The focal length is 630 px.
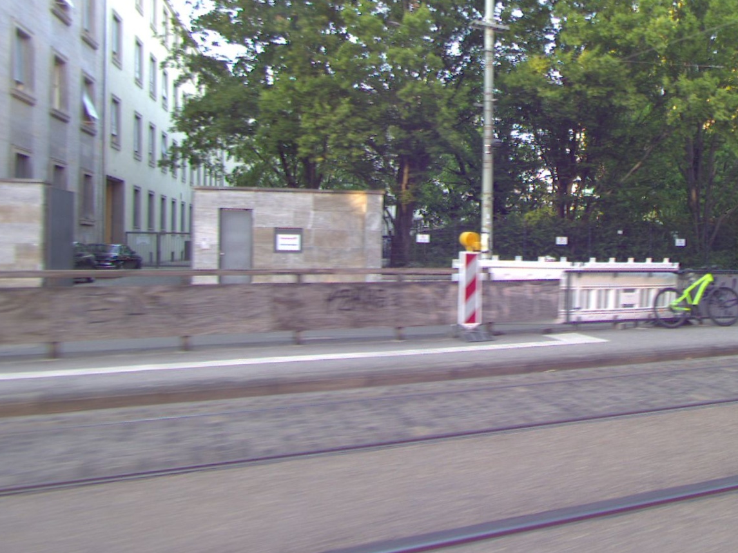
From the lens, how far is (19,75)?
2514 cm

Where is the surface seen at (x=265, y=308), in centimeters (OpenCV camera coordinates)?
(-133, 41, 879)

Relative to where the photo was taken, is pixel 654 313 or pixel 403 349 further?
pixel 654 313

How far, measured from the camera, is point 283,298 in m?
8.82

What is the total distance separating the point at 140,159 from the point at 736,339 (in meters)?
38.5

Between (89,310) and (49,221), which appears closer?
(89,310)

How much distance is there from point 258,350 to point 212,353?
0.54 meters

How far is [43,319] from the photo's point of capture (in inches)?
320

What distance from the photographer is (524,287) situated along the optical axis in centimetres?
976

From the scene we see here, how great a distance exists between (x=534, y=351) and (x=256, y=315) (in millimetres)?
3665

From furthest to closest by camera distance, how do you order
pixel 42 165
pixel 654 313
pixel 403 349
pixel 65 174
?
pixel 65 174 → pixel 42 165 → pixel 654 313 → pixel 403 349

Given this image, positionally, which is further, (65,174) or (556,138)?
(65,174)

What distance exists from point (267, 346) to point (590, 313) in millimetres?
5216

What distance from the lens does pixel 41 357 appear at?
792 cm

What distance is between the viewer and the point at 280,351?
781cm

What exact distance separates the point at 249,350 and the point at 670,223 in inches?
806

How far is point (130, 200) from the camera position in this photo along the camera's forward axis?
129 feet

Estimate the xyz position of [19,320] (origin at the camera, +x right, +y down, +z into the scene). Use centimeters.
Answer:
(-394, 47, 806)

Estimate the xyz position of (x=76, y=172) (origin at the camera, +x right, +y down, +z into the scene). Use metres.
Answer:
(-12.74, -4.48, 30.36)

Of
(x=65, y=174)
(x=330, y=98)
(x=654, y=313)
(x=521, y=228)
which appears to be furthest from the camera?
(x=65, y=174)

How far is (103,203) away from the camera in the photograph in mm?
37021

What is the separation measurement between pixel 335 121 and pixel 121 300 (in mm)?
11841

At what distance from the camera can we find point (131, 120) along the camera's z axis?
128ft
